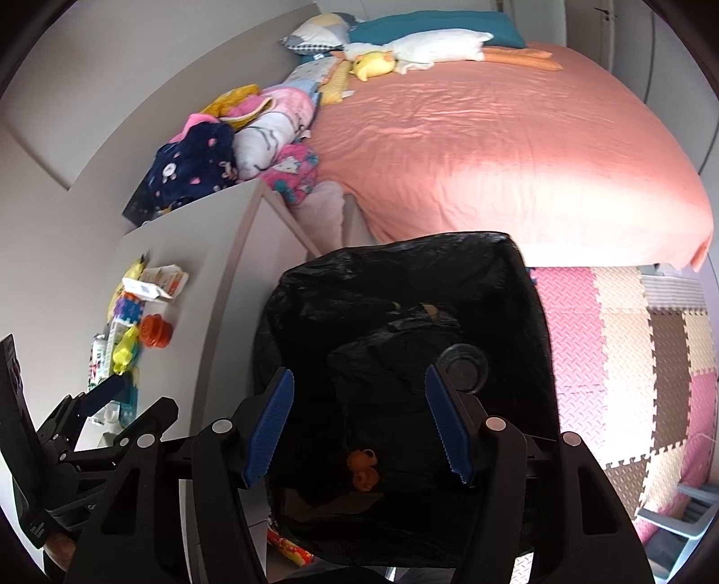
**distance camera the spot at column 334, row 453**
42.5 centimetres

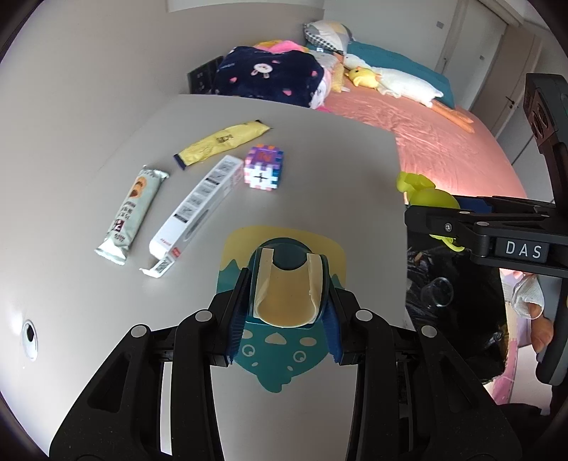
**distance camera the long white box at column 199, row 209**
21.5 centimetres

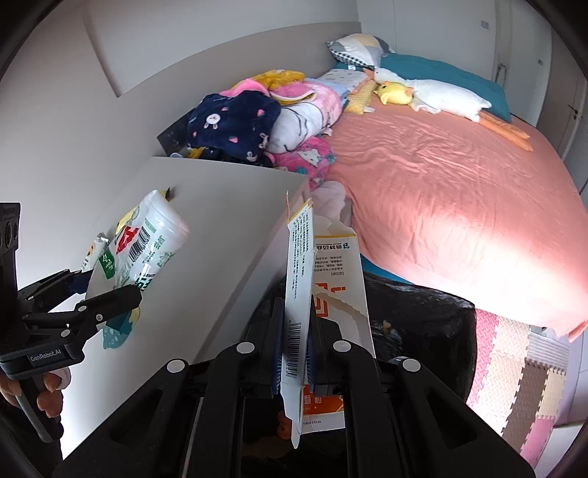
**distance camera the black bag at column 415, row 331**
36.4 centimetres

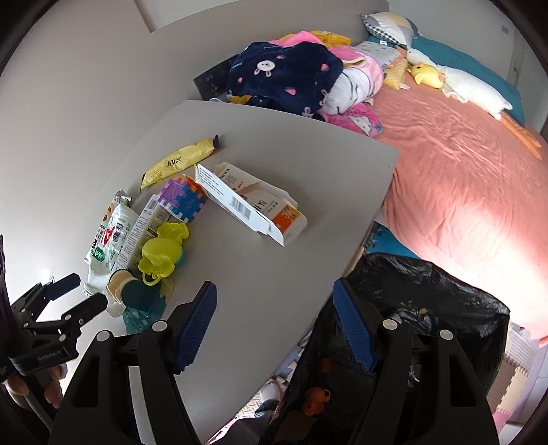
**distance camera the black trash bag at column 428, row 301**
28.8 centimetres

